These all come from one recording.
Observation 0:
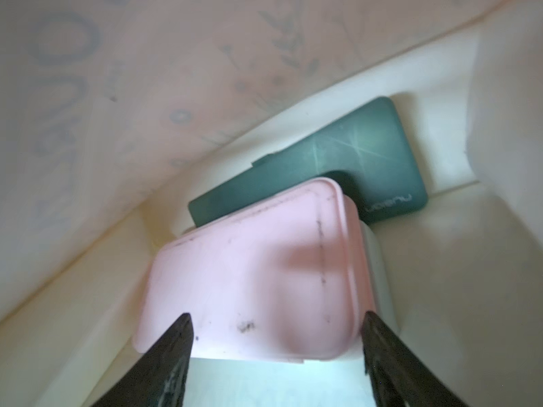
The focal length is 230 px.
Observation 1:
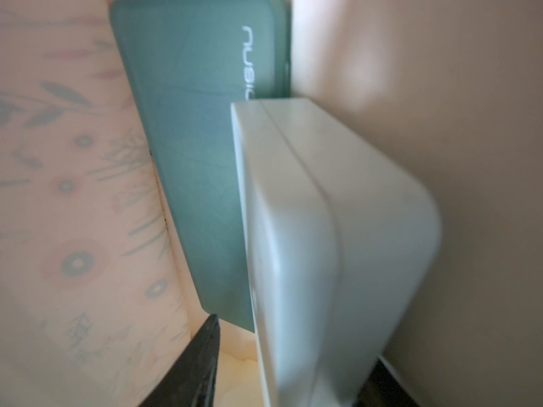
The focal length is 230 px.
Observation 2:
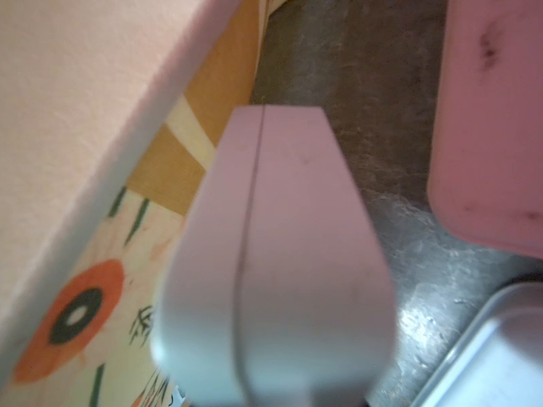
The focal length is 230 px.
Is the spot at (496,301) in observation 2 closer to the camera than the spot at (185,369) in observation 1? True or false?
False.
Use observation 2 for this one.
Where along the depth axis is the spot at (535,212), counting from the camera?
Approx. 7.1 cm.
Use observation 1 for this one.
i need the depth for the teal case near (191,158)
Approx. 10.1 cm.
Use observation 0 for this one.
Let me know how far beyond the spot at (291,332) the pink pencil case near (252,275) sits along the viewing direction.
Approx. 2.5 cm.
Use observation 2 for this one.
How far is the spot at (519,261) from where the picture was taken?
Approx. 9.5 cm.
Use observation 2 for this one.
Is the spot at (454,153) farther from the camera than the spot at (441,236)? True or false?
False.
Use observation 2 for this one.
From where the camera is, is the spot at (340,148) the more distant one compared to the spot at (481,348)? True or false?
True.
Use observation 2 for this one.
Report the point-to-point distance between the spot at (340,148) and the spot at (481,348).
Approx. 10.8 cm.
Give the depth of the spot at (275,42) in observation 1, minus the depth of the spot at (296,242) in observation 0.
-5.3 cm.
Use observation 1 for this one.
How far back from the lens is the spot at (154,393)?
Approx. 6.0 cm.
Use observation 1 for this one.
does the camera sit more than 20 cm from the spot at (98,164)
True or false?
False.
